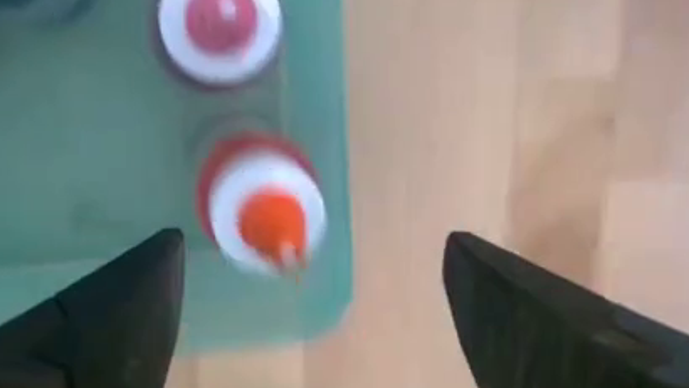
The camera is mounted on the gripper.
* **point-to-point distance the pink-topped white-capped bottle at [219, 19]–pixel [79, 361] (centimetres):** 8.0
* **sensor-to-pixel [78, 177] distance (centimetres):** 20.6
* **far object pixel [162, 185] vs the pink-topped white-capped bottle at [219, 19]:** pixel [162, 185]
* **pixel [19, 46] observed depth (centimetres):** 19.0
